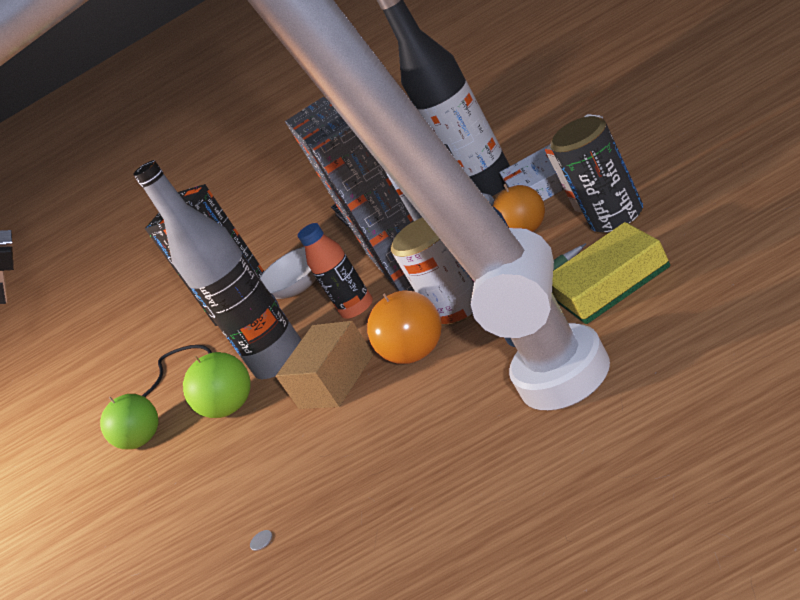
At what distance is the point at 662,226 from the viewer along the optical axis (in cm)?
122.0

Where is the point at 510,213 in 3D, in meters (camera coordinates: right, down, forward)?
(0.132, -0.103, 1.318)

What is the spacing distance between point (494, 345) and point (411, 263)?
0.131 metres

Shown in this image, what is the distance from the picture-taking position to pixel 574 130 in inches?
48.34

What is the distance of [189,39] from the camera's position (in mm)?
3291

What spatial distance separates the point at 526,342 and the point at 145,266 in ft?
3.466

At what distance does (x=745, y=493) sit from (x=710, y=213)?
0.419m

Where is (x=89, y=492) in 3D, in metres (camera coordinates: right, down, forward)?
(-0.387, 0.240, 1.376)

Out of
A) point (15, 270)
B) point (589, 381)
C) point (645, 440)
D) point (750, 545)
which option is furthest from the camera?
point (15, 270)

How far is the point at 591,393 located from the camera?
1047mm

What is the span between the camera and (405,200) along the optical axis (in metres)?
1.519

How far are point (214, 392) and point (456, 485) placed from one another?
39.2 cm

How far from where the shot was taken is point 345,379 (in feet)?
4.134

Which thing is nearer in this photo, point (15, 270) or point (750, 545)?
point (750, 545)

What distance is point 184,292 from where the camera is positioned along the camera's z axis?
174.3 centimetres

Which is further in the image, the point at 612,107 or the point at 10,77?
the point at 10,77

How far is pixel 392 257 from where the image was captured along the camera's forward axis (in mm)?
1354
